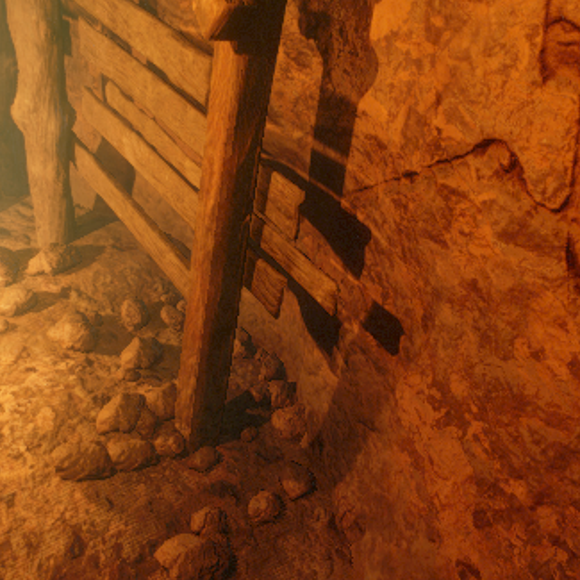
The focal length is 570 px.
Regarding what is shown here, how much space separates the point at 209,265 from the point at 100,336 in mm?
2061

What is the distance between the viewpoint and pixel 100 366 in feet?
13.9

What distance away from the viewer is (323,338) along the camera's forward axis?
368 centimetres

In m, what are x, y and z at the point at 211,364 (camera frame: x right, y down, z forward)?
(-0.46, 0.44, 3.33)

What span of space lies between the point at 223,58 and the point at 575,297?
1.63 metres

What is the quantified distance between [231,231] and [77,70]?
3.62 metres

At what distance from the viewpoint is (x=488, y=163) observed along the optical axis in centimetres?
221

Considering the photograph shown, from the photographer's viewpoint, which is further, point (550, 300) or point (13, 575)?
point (13, 575)

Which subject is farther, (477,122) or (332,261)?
(332,261)

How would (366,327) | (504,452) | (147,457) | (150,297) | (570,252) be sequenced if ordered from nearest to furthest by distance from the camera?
(570,252)
(504,452)
(366,327)
(147,457)
(150,297)

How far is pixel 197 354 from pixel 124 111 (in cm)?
180

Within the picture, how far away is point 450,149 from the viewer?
2.34 m

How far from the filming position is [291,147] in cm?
339

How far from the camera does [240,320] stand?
15.6 feet

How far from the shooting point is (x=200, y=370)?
10.9 ft

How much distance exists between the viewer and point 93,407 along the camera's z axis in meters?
3.84

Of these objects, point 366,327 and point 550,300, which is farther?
point 366,327

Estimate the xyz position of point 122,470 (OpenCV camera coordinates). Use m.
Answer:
(-1.02, 1.09, 3.45)

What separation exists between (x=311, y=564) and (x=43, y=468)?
5.50 feet

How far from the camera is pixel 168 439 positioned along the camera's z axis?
3622 mm

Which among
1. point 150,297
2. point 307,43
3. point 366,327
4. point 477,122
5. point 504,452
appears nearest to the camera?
point 477,122

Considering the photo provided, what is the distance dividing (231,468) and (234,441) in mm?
229

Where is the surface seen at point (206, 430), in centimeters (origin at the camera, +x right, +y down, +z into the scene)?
(-54, 91, 365)
